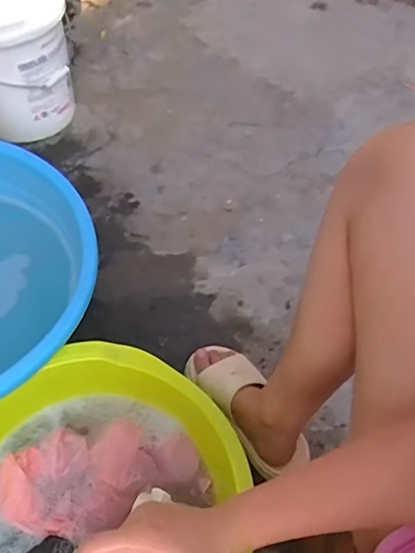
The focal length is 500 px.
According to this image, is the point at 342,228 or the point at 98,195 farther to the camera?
the point at 98,195

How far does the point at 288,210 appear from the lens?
106.1 centimetres

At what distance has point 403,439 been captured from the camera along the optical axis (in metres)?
0.39

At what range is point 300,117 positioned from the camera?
127.3cm

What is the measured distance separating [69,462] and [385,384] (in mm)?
428

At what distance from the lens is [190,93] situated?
1273mm

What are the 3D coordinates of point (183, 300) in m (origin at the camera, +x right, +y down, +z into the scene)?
(-0.044, 0.045, 0.911)

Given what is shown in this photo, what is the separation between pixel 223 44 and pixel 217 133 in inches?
13.62

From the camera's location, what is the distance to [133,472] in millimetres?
658

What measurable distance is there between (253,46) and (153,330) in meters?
0.86

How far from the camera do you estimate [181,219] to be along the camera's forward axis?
3.444 feet

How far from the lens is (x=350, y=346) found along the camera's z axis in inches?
22.17

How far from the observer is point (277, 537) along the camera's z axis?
15.31 inches

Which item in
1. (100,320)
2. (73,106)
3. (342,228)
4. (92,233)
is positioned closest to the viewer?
(342,228)

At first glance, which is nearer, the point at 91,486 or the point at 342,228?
the point at 342,228

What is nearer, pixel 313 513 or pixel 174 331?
pixel 313 513

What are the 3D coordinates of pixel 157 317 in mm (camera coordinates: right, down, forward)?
(-89, 73, 888)

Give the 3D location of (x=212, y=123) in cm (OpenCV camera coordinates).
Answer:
(1.0, -35.9, 123.5)

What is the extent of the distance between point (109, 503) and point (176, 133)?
0.88 metres

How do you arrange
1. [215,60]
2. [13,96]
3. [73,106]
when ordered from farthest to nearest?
[215,60], [73,106], [13,96]

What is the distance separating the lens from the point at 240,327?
0.89m

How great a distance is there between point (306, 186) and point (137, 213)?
373 mm

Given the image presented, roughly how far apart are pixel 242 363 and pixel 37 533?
1.245 feet
